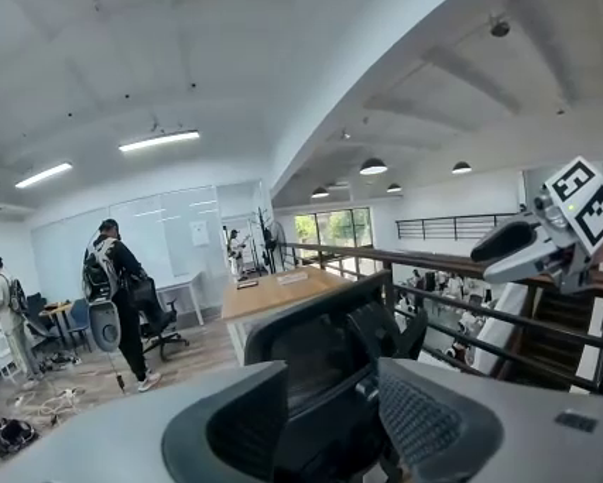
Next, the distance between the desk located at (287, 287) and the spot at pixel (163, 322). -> 1.75 meters
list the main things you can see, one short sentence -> There are people wearing backpack-like gear, office chairs, a wood-topped desk, a whiteboard, black railings, ceiling lights and another gripper with a black and white marker.
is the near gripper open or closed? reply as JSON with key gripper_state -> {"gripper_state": "open"}
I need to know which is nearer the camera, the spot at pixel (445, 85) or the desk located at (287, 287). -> The desk located at (287, 287)
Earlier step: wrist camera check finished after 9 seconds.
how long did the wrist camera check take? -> 9 seconds
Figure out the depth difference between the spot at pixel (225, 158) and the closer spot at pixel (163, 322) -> 1.93 meters
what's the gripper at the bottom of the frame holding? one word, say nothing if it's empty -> Nothing
